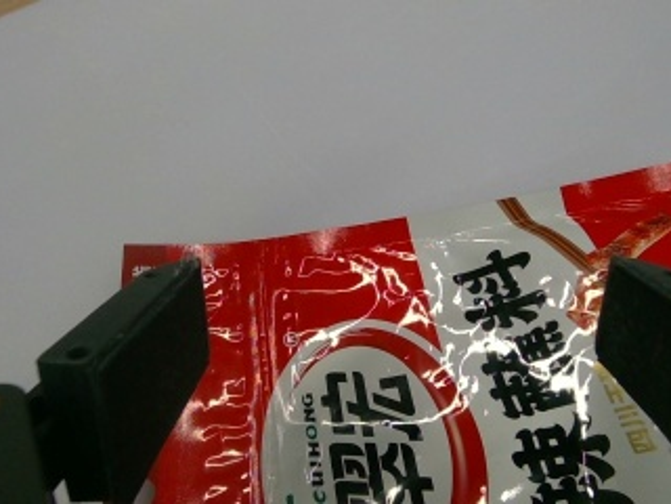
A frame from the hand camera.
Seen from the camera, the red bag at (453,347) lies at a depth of 0.146 meters.
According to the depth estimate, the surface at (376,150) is 0.206 meters from the camera.
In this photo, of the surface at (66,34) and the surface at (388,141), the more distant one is the surface at (66,34).
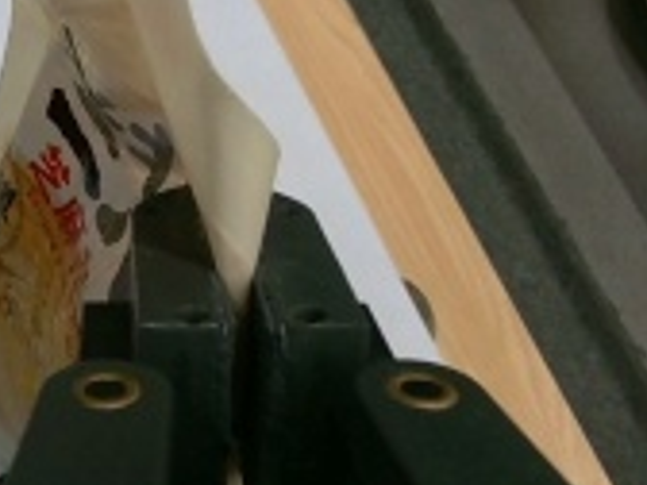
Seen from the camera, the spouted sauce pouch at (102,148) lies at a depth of 0.107 meters.
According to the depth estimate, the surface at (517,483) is 0.065 meters from the camera.
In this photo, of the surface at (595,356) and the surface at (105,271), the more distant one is the surface at (595,356).
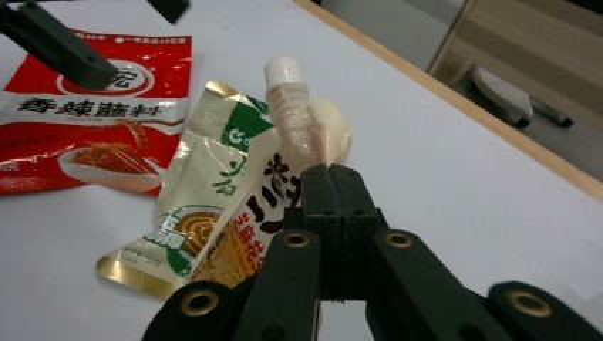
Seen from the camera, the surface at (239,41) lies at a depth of 0.427 meters.
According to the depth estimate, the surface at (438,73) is 1.499 meters from the camera.
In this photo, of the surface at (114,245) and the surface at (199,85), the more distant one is the surface at (199,85).
